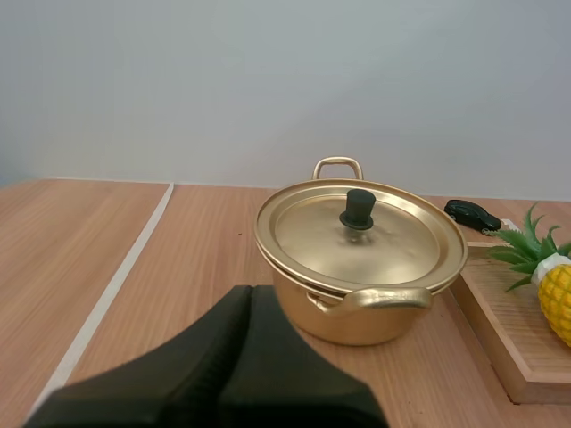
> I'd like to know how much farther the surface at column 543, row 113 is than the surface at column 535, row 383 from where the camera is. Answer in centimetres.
22 cm behind.
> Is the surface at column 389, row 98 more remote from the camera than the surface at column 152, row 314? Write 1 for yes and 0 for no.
1
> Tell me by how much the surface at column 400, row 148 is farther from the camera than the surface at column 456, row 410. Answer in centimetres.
The gap is 24 cm.
